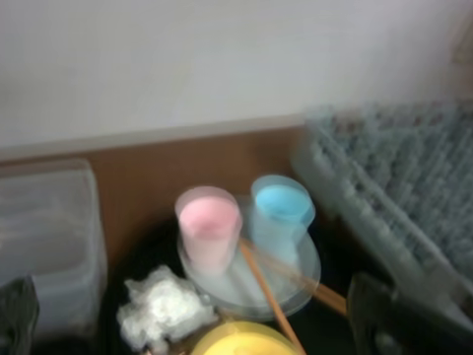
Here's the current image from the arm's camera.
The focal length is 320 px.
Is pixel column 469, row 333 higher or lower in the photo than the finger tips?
Pixel column 469, row 333 is lower in the photo.
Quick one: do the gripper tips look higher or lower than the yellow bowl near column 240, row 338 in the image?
In the image, the gripper tips appear higher than the yellow bowl near column 240, row 338.
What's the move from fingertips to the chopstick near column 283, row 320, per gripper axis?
Getting the fingertips onto the chopstick near column 283, row 320 requires moving 99 mm right, 228 mm down and 179 mm forward.
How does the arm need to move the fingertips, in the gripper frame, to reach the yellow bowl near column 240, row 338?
In the tool frame, the yellow bowl is offset from the fingertips by 47 mm right, 214 mm down and 147 mm forward.
